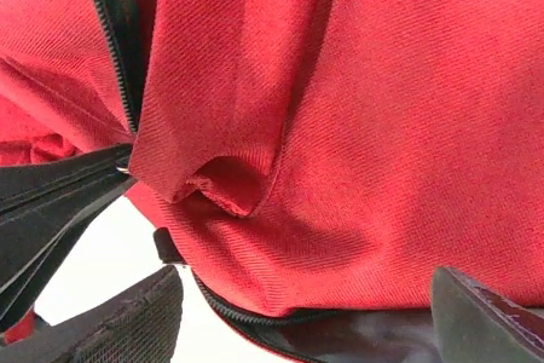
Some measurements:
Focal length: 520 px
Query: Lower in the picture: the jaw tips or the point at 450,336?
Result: The point at 450,336
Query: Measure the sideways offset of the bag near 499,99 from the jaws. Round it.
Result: 6 cm to the right
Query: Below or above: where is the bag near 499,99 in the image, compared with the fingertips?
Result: Above
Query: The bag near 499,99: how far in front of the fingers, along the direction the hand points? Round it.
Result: Roughly 6 cm
